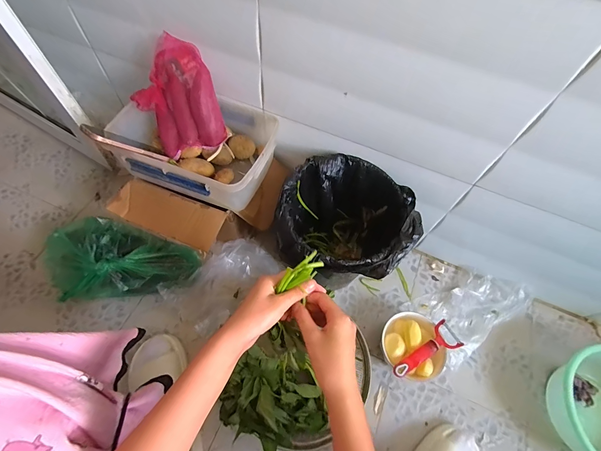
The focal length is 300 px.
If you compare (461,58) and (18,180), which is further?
(18,180)

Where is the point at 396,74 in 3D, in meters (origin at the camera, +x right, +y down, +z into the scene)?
(0.212, -0.331, 0.652)

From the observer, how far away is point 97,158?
2.790 feet

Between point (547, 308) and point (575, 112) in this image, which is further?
point (547, 308)

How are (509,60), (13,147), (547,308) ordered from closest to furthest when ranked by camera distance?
1. (509,60)
2. (547,308)
3. (13,147)

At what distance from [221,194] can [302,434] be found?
19.33 inches

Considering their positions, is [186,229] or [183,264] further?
[183,264]

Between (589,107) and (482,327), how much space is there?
1.862 feet

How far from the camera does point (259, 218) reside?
670 mm

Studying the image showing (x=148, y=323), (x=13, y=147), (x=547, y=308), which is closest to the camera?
(x=148, y=323)

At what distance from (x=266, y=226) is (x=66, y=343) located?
405mm

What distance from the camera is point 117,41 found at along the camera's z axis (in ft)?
2.500

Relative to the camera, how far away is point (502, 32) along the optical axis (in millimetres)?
588

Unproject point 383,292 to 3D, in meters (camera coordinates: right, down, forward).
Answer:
(0.214, 0.172, 0.770)

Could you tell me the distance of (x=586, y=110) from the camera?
0.689 meters

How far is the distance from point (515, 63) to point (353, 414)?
2.287 feet

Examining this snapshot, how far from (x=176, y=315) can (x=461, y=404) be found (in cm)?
68.4

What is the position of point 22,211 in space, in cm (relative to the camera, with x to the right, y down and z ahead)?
(-75.6, -3.8, 80.5)

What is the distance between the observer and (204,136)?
632mm

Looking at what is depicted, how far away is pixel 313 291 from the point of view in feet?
1.290

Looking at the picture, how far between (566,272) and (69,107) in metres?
1.272

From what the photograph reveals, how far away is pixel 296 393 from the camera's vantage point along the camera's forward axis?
587 millimetres

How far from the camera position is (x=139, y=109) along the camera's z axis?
2.024 feet
